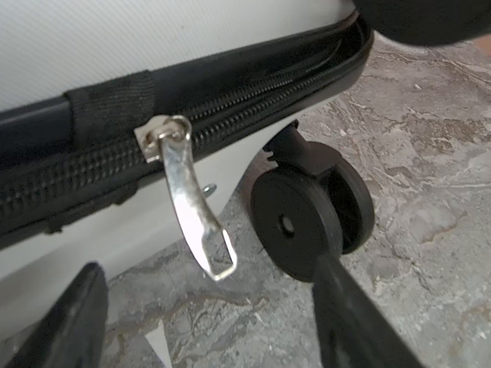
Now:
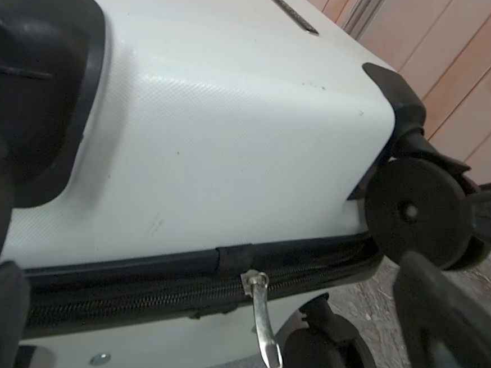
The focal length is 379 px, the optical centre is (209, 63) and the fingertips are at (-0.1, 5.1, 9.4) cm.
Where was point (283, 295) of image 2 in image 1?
[224, 144]
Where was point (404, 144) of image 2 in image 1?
out of view
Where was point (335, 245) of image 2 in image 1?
[301, 47]
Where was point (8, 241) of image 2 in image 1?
out of view
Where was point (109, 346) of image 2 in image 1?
out of view
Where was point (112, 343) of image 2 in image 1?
out of view
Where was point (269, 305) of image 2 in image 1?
[199, 167]
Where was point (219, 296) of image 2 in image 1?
[93, 180]
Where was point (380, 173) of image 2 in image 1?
out of view
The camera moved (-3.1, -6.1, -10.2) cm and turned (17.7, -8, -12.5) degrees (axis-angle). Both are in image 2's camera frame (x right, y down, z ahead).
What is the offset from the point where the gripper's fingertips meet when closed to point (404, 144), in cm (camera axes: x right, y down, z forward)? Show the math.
In image 1: out of view, so can't triangulate
Estimated depth ≈ 21.9 cm
Right of the camera ≈ 11.3 cm
Down from the camera ≈ 4.4 cm
Offset = (right, down, depth) - fingertips = (11.3, 4.4, 21.9) - (-0.1, 5.1, 9.4) = (11.4, -0.7, 12.5) cm
Would closing now pinch that exact spot? no
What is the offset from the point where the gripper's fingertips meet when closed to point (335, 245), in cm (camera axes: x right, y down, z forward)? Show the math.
In image 1: (301, 47)
Lens distortion: small, but non-square pixels can throw off triangulation
Estimated depth ≈ 23.3 cm
Right of the camera ≈ 7.7 cm
Down from the camera ≈ 10.5 cm
Offset = (right, down, depth) - fingertips = (7.7, 10.5, 23.3) - (-0.1, 5.1, 9.4) = (7.8, 5.4, 13.9) cm
Would closing now pinch that exact spot? no
